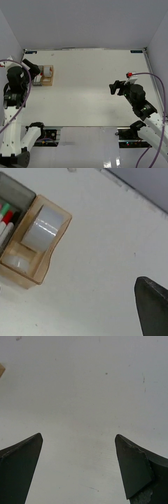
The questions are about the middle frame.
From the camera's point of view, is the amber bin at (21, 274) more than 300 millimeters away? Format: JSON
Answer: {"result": true}
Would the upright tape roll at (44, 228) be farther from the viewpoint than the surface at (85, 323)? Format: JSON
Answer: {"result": false}
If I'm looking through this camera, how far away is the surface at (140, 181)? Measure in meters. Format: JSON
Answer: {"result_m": 0.706}
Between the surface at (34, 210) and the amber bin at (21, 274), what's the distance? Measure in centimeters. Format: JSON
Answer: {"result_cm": 13.5}
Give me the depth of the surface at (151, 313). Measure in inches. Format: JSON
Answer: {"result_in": 4.7}
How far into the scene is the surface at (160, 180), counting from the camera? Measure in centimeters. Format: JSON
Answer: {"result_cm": 68.4}
